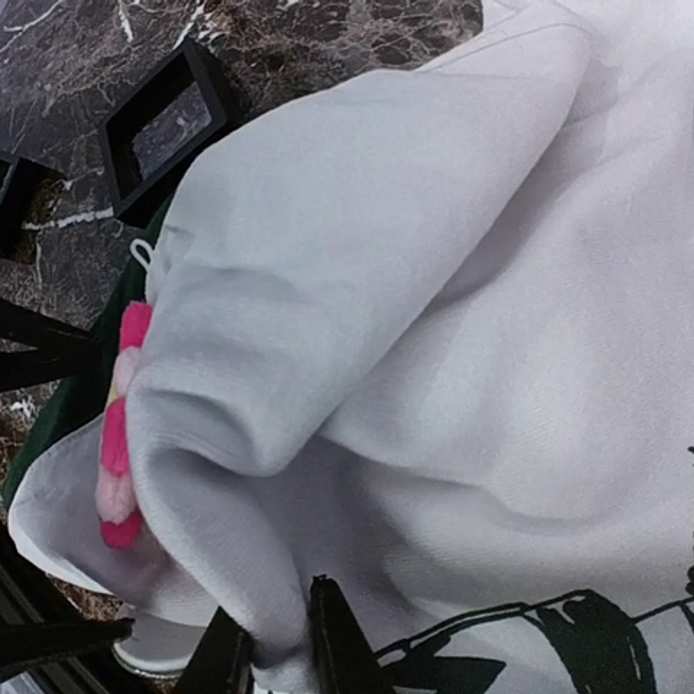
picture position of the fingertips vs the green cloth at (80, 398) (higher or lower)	lower
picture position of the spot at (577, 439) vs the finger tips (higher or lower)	higher
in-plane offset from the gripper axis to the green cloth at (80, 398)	9 cm left; 2 cm down
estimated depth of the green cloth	20 cm
